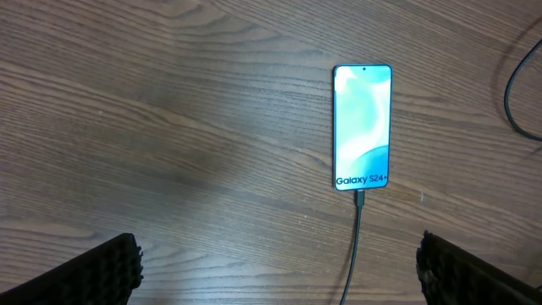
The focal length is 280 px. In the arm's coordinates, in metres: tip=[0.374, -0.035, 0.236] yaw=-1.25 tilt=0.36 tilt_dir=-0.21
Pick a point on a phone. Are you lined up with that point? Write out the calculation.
Phone: pixel (362, 80)
Where the gripper would land: (233, 151)
Offset right in the picture ≈ 0.156 m
Offset up in the picture ≈ 0.086 m
Picture right, in the arm's axes = (cos(yaw), sin(yaw)) = (cos(-1.25), sin(-1.25)) = (0.315, -0.949)
Picture up, in the arm's axes = (-sin(yaw), cos(yaw)) = (0.949, 0.315)
Move = offset right × picture right + offset up × picture up = 0.156 × (0.315, -0.949) + 0.086 × (0.949, 0.315) = (0.131, -0.121) m
Target = tip + move = (0.374, -0.035) + (0.131, -0.121) = (0.505, -0.156) m
Distance to move = √(0.131² + (-0.121)²) = 0.178 m
Lined up (within 0.02 m)? 0.178 ≥ 0.02, so no
